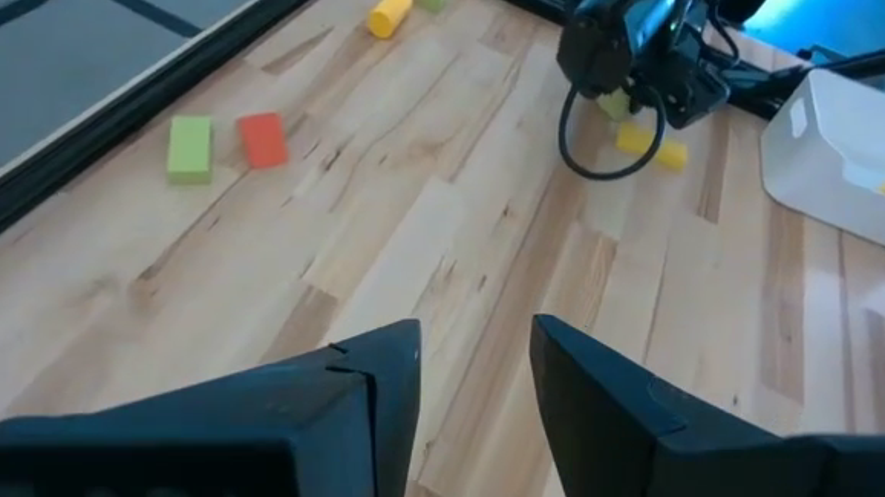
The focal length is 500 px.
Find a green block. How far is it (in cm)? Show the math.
Position in the image: (189, 153)
Endpoints: (169, 150), (210, 150)
Apparent size = 210 - 169 = 41 px
True size ≈ 3.1 cm
Distance from the camera = focal length × true size / apparent size = 500 × 3.1 / 41 = 37.8 cm
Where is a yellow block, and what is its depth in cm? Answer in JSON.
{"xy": [634, 138], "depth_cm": 51.7}
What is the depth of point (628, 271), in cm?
42.8
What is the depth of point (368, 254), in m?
0.386
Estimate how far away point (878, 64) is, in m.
0.528
